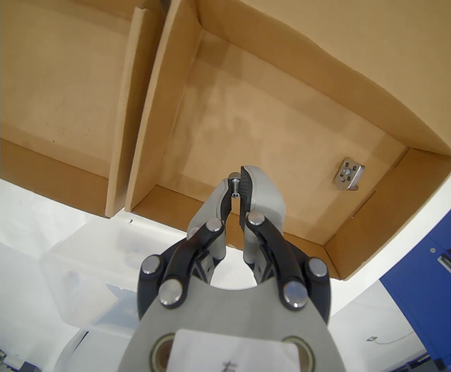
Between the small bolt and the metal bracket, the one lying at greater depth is the metal bracket.
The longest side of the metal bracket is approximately 4 cm.
